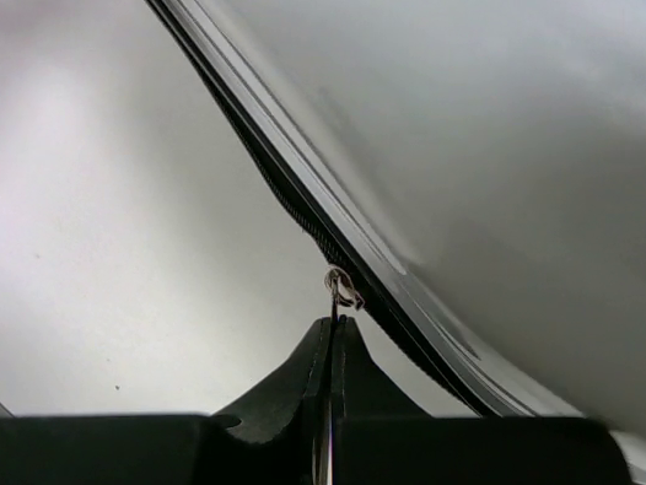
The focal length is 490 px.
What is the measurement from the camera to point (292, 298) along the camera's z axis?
28.2 cm

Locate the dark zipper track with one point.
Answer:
(283, 189)

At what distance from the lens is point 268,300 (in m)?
0.286

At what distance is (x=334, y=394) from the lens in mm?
91

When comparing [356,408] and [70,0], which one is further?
[70,0]

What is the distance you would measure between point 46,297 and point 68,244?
3.7 cm

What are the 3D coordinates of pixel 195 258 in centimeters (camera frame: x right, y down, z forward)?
(-7.8, 1.0, 30.9)

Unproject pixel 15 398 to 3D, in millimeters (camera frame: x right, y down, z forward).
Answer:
(-191, 97, 315)

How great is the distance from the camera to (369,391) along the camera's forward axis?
9.0cm

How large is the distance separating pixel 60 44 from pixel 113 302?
0.231m

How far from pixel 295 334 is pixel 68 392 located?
5.79 inches

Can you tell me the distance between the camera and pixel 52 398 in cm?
30.6

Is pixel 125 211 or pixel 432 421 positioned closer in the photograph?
pixel 432 421

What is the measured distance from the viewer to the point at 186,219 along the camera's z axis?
32.0 centimetres

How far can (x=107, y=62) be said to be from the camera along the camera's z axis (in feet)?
1.283

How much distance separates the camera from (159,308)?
0.999ft

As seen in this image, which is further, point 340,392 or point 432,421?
point 340,392
